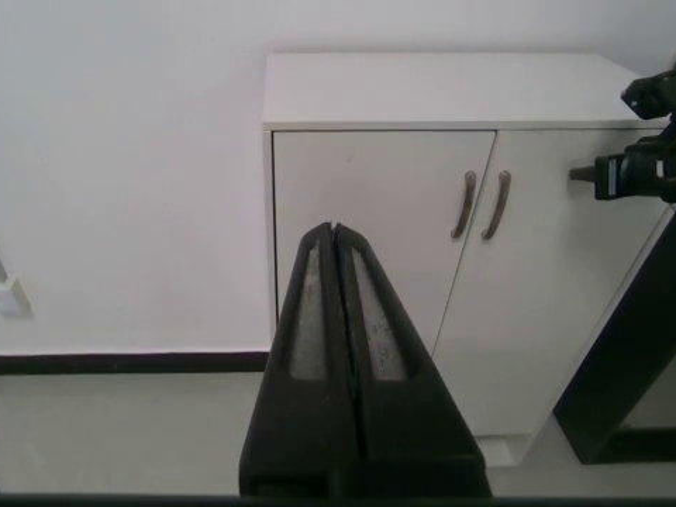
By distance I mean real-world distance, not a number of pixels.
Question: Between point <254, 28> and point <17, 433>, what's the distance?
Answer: 0.966 meters.

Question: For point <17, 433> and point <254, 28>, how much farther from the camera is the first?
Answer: 0.280 meters.

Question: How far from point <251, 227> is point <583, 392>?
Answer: 0.752 meters.

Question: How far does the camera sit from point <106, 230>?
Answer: 0.829 meters.

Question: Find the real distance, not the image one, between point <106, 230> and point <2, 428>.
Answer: 0.543 meters.

